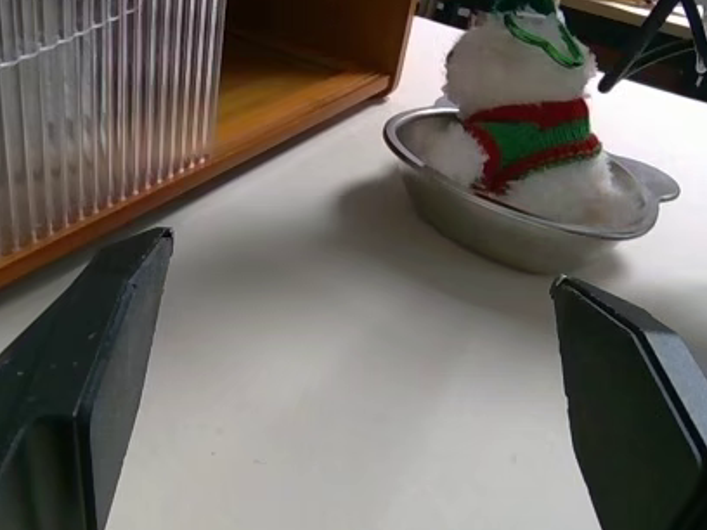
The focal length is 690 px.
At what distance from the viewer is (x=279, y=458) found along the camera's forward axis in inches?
8.94

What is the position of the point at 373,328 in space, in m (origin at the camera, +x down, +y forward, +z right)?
(0.026, 0.293, 0.008)

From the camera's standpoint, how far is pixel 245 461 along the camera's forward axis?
223 mm

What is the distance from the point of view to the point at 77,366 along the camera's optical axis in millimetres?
71

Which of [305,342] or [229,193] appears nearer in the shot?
[305,342]

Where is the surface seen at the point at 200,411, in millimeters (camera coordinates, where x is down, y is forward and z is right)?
(50, 235, -53)

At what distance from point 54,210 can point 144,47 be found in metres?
0.074

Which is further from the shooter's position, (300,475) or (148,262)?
(300,475)

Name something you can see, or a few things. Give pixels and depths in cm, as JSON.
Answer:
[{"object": "round metal dish", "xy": [522, 220], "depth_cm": 32.4}, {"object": "plush toy", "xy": [517, 108], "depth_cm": 33.0}]

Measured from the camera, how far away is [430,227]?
0.373 metres

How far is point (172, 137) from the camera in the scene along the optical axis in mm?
307

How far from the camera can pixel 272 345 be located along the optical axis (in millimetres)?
270

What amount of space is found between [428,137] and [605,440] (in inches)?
12.33

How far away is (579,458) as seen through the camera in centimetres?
10.2

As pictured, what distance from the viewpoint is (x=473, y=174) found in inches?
13.25

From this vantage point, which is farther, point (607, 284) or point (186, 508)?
point (607, 284)

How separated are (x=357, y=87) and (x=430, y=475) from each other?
0.302 m

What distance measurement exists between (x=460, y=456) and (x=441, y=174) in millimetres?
146
